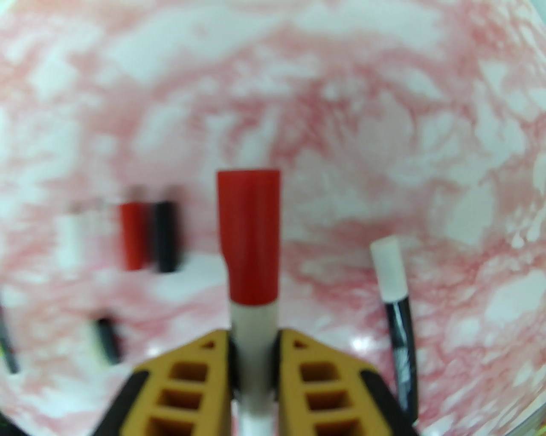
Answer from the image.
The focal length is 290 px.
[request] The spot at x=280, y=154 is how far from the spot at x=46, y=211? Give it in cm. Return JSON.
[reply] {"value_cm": 17.2}
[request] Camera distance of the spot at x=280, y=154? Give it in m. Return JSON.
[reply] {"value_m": 0.146}
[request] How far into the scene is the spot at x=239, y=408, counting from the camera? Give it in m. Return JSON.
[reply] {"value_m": 0.086}
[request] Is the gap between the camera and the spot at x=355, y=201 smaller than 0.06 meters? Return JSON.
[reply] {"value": false}
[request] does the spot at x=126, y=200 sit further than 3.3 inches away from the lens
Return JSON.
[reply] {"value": true}
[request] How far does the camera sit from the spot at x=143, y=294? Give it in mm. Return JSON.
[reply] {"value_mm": 155}
